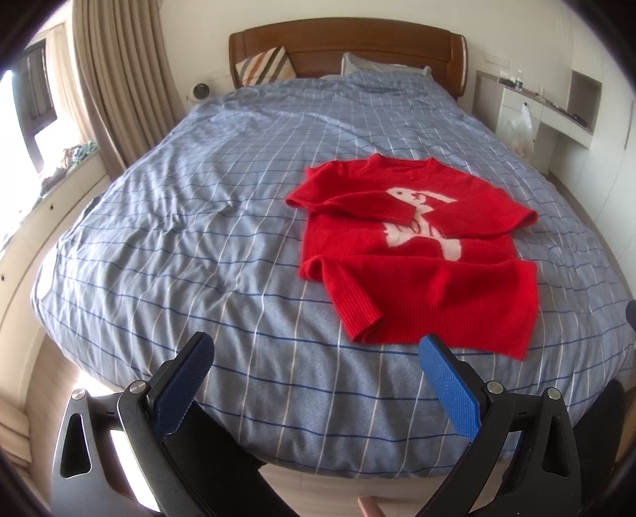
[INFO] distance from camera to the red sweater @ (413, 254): 29.4 centimeters
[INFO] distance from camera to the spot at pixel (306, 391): 23.9 centimeters
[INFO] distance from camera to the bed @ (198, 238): 37.7 centimeters
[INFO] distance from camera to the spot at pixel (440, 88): 111.4 centimeters
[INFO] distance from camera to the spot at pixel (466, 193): 41.2 centimeters
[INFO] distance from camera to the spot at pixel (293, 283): 30.5 centimeters
